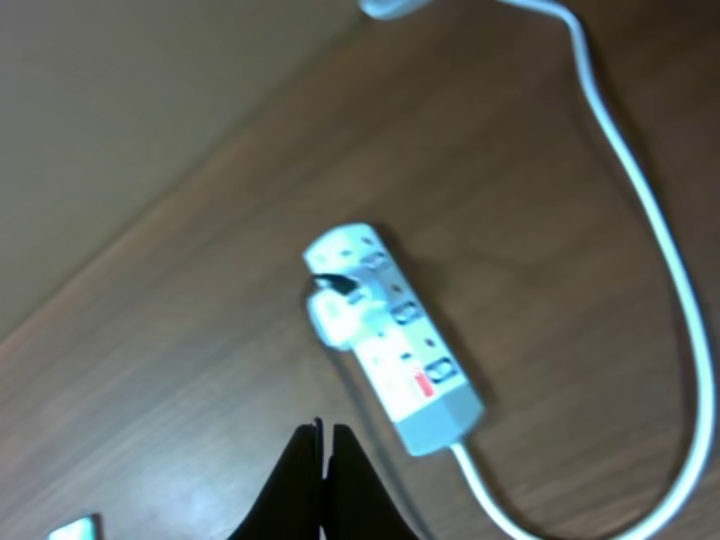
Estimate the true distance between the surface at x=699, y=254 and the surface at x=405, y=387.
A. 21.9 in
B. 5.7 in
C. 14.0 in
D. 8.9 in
D.

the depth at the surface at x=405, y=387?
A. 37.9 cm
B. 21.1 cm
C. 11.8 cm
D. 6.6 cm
A.

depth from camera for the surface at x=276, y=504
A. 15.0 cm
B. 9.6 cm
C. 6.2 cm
C.

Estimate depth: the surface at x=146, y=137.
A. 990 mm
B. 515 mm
B.

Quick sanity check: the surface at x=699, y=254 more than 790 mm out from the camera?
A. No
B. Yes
A.

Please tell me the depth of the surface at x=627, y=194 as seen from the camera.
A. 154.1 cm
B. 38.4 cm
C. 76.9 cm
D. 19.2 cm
B.

